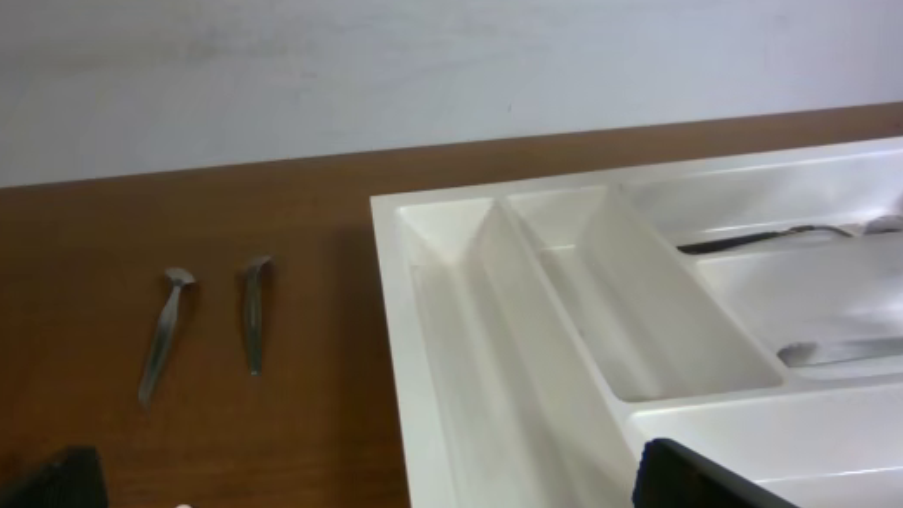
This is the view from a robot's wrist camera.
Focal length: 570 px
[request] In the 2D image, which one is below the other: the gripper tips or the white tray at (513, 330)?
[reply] In the 2D image, the gripper tips are below the white tray at (513, 330).
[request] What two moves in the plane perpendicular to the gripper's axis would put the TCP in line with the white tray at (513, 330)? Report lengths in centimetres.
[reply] To line the gripper up with the white tray at (513, 330) in its own frame, it should move 9.0 cm to the right and 12.0 cm down.
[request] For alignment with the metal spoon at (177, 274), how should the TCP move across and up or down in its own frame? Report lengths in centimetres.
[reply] Move 15.3 cm to the left and 12.1 cm down.
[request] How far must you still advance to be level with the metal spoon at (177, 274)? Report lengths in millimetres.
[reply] Looks like 321 mm.
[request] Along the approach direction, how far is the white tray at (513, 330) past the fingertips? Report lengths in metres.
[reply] Estimated 0.239 m.
